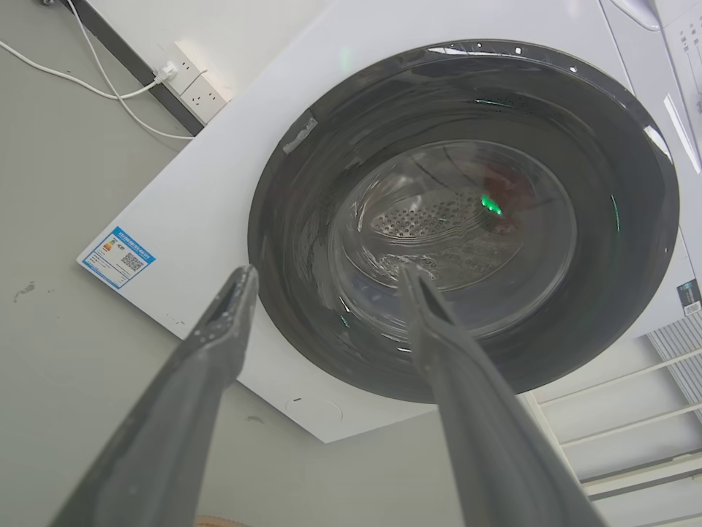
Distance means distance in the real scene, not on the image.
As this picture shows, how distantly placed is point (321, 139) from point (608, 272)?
37.4cm

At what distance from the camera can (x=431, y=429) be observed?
124.2cm

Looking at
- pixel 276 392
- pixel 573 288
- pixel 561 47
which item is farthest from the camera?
pixel 276 392

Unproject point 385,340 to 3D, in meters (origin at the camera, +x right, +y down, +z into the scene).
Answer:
(0.051, 0.116, 0.549)

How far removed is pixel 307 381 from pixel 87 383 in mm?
353

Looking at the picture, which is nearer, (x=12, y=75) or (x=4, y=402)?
(x=4, y=402)

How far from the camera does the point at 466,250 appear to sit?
20.49 inches

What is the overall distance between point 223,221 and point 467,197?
0.328 m

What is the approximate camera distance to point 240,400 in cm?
70.7

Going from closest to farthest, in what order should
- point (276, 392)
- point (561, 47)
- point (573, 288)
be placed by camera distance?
point (561, 47), point (573, 288), point (276, 392)

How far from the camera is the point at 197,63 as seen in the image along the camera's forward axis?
3.050 feet

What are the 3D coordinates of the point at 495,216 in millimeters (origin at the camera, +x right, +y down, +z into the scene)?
(190, -62, 477)

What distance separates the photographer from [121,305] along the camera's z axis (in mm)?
605

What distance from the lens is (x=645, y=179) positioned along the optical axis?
36.9 centimetres

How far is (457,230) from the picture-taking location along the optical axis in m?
0.501

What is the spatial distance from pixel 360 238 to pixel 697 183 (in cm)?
42.2

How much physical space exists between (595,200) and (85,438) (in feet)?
2.321

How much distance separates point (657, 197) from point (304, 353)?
48.4 cm

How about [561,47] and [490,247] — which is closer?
[561,47]

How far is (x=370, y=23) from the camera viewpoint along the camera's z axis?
13.29 inches

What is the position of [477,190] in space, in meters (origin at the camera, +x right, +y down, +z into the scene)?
(0.158, -0.092, 0.453)

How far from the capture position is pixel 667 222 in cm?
38.7
